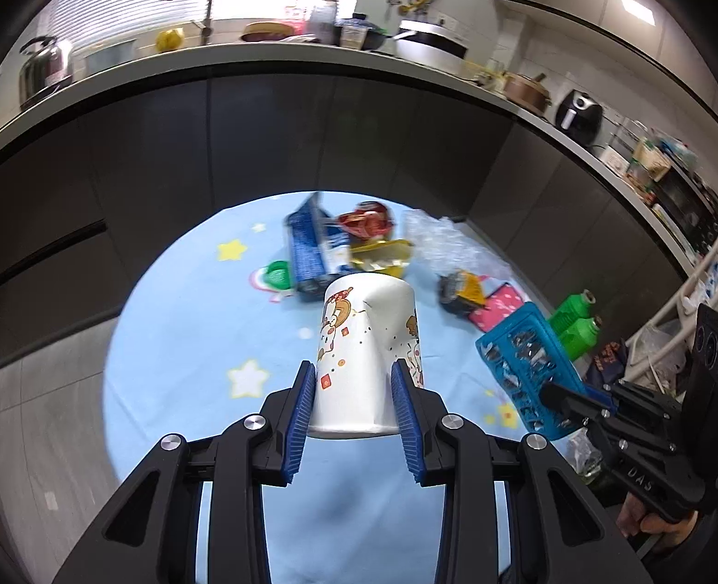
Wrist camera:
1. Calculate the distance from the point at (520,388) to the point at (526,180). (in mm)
The distance separating the point at (520,388) and the point at (526,180) is roughly 1413 millimetres.
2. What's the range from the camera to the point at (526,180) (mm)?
Along the camera's viewing axis, the point at (526,180) is 1187 millimetres out.
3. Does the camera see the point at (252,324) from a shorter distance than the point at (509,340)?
No
